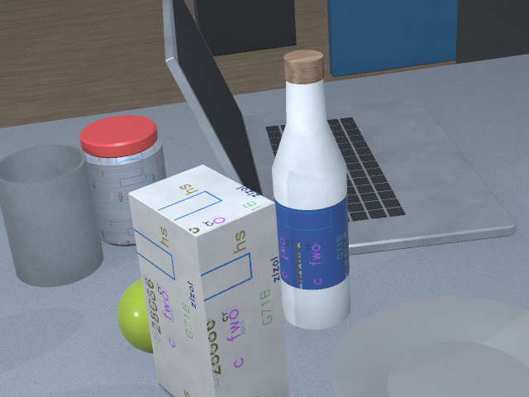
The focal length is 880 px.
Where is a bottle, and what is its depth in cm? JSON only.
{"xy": [311, 203], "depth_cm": 69.1}
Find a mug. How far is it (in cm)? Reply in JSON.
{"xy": [50, 215], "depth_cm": 80.2}
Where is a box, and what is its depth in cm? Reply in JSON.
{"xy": [212, 286], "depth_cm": 57.6}
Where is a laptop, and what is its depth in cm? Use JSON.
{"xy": [374, 141], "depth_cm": 105.2}
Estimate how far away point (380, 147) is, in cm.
103.4
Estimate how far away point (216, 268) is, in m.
0.57
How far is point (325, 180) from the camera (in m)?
0.69
